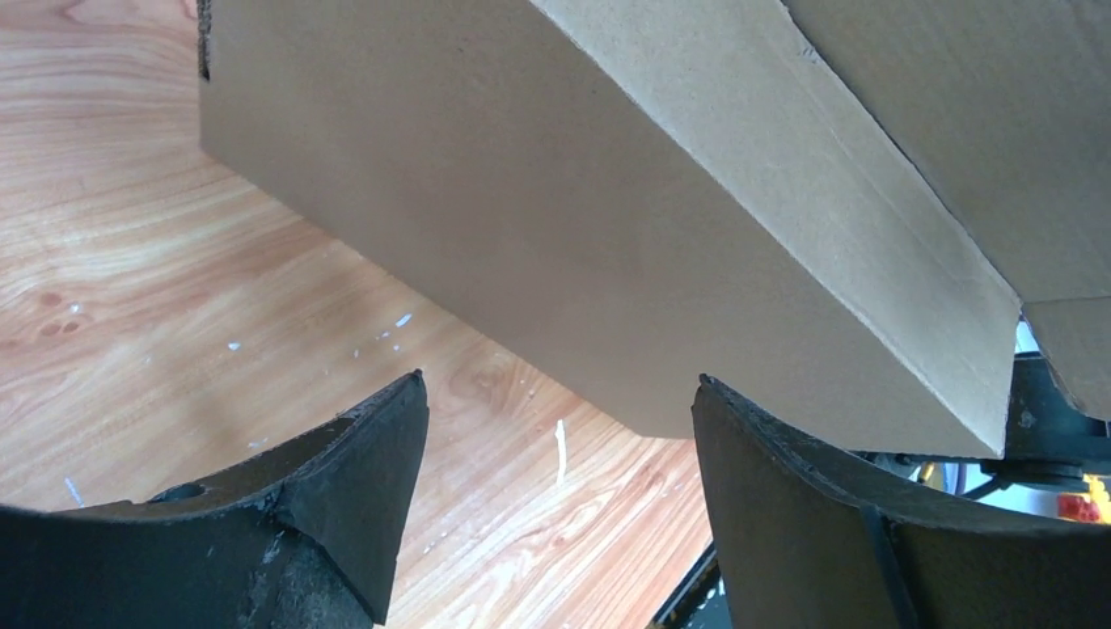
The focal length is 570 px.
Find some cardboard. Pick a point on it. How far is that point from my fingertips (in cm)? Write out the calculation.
Where the fingertips would meet: pixel (560, 386), depth ≈ 14.9 cm
Cardboard: pixel (607, 167), depth ≈ 13.4 cm
Ahead = object depth - fingertip depth = 13.4 - 14.9 = -1.5 cm
Right of the fingertips ≈ 1.1 cm
Down from the fingertips ≈ -5.3 cm
Straight-line distance = √(ahead² + right² + down²) = √((-1.5)² + 1.1² + (-5.3)²) = 5.6 cm
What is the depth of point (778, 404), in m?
0.208
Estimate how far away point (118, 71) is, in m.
0.218
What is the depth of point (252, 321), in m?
0.229
